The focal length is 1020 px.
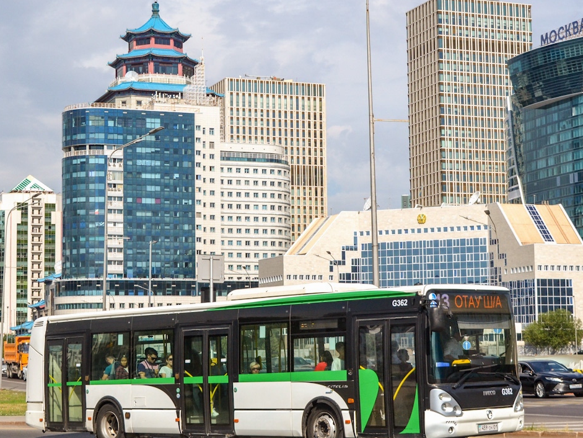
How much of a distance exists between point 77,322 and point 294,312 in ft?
21.4

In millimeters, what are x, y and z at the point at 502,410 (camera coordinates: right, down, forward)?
(3665, 3317, 17674)

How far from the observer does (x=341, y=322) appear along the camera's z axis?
18.5m

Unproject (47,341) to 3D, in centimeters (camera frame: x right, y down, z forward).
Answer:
(-575, 288, 2404)

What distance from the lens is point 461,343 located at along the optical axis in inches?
693

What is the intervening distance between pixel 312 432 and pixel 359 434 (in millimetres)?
1105

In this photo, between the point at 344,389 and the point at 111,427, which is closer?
the point at 344,389

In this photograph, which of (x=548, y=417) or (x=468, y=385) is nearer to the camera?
(x=468, y=385)

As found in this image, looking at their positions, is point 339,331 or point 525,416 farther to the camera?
point 525,416

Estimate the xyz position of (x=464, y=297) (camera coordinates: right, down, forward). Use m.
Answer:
(3.02, 1.37, 17.78)

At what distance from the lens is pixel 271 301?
64.6 feet

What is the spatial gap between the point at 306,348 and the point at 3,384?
49525mm

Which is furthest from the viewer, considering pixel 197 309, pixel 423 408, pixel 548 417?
pixel 548 417

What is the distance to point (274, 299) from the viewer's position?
19662 millimetres

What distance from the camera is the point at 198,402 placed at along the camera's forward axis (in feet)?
67.6

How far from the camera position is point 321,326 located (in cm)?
1882

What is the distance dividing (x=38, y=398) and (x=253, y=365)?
684 centimetres

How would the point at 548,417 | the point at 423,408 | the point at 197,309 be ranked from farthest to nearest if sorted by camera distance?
the point at 548,417
the point at 197,309
the point at 423,408

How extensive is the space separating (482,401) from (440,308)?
1.73 meters

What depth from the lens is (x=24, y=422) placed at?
29362 millimetres

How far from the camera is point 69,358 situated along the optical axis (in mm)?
23442

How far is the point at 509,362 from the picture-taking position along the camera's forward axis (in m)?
18.1

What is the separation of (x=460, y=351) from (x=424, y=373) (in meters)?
0.82
